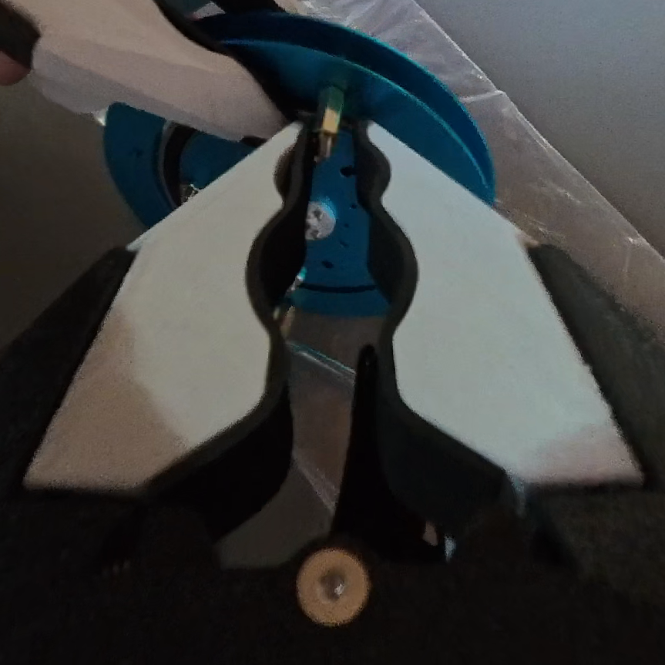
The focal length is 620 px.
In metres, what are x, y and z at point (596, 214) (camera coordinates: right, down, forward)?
(0.118, -0.055, 0.271)

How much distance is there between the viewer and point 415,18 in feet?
0.98

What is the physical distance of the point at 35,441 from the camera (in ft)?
0.24

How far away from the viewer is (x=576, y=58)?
303 mm

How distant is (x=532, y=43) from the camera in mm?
303

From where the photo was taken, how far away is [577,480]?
0.07 meters

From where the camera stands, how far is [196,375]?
78 mm

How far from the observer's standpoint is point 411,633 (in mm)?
55

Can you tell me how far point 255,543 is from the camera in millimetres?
218

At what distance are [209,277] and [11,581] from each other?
0.136ft

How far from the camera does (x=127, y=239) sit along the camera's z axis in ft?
0.80

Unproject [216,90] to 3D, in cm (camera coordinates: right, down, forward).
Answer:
(-2.7, -5.6, 13.3)

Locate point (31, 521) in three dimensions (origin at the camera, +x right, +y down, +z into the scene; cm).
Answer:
(-2.9, 1.7, 6.6)
